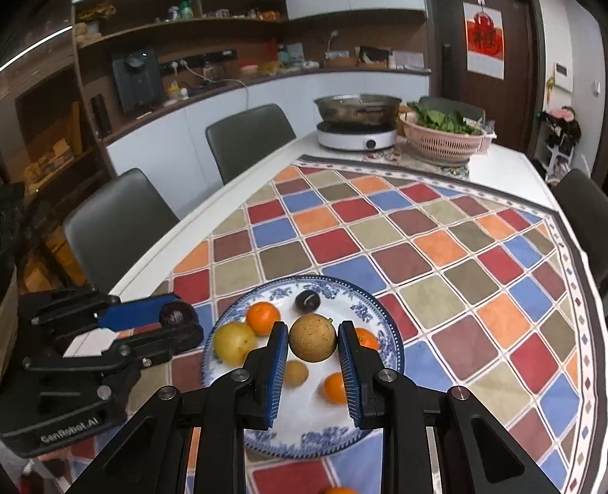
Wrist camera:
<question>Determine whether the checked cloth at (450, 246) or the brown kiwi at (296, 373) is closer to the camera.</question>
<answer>The brown kiwi.</answer>
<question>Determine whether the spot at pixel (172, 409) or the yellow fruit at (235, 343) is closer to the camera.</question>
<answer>The spot at pixel (172, 409).</answer>
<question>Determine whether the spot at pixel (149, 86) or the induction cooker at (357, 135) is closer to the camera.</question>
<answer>The induction cooker at (357, 135).</answer>
